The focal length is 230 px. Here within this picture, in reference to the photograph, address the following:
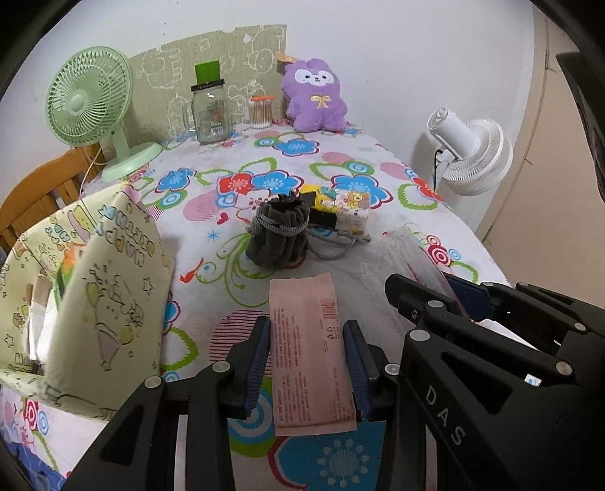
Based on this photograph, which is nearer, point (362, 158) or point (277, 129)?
point (362, 158)

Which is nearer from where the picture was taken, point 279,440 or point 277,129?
point 279,440

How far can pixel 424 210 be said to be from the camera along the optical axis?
10.35 inches

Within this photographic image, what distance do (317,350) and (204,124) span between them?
475 millimetres

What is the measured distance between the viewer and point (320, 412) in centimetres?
9.3

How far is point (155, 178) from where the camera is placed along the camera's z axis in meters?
0.333

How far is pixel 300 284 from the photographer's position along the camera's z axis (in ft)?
0.454

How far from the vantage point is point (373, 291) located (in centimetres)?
17.9

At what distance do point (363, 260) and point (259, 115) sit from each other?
17.77 inches

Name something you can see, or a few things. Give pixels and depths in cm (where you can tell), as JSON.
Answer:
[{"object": "purple plush", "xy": [316, 98], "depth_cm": 40.6}, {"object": "grey drawstring pouch", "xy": [278, 236], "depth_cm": 17.2}, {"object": "glass jar", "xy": [210, 111]}, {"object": "green fan", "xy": [91, 102]}, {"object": "flat pink packet", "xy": [308, 340], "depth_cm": 11.5}, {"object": "cotton-swab tub", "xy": [260, 111], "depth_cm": 44.6}]

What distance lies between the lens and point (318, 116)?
421mm

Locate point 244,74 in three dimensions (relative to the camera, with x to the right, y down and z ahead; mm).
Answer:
(-150, -474, 421)

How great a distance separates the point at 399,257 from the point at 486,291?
5.7 centimetres

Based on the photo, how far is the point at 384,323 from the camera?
0.546 ft

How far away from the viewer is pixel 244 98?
47.4cm

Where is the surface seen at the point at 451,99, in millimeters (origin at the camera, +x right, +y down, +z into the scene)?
(512, -575, 537)

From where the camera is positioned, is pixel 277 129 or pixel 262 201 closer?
pixel 262 201

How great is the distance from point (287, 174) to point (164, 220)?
17.8 centimetres
